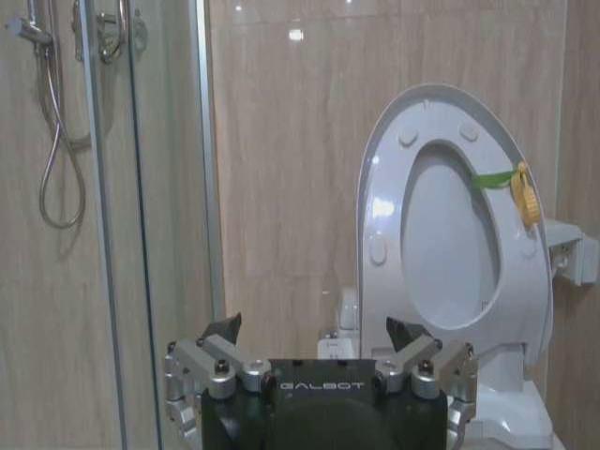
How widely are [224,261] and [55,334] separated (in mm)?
560

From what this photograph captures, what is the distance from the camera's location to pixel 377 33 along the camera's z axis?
0.858m

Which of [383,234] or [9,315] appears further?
[9,315]

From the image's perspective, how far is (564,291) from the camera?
2.820 feet

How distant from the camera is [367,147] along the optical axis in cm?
63.5

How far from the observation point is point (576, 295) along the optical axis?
32.66 inches

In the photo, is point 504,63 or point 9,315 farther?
point 9,315

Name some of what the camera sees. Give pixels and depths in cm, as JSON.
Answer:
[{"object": "lid", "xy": [450, 235], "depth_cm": 64.0}]

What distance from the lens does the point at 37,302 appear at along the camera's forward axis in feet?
3.075

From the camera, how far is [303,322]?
0.932 meters

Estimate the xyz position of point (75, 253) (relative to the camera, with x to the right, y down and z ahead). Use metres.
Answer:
(-0.705, 0.051, 0.924)

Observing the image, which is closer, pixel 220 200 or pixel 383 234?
pixel 383 234

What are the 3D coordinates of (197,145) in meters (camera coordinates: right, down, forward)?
(-0.309, -0.183, 0.869)

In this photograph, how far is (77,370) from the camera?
0.947 metres

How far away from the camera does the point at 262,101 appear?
0.889m

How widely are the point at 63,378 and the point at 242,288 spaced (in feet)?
1.999

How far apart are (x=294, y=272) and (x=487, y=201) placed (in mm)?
527

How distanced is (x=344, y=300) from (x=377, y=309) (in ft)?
0.655
